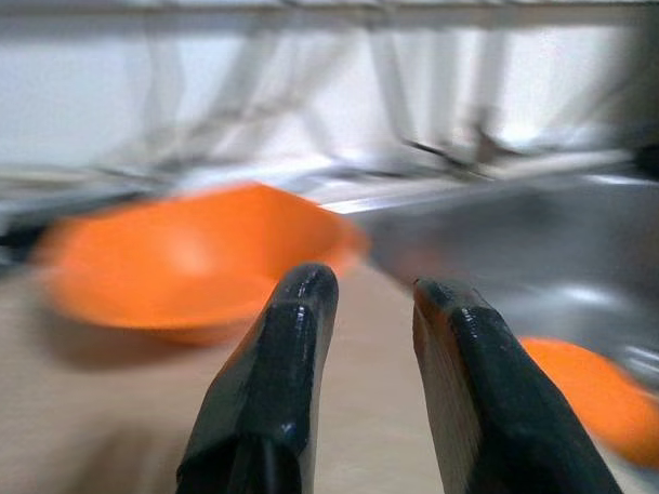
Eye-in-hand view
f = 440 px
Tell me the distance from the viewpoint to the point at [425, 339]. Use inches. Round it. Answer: About 4 inches from the camera.
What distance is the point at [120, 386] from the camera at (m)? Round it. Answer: It's about 0.24 meters away.
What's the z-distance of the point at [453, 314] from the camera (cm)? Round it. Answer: Its depth is about 8 centimeters.
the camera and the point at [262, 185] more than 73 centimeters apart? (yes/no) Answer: No
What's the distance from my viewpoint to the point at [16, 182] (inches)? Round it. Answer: It's 16 inches away.
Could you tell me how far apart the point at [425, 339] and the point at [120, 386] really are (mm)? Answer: Looks like 209 millimeters.
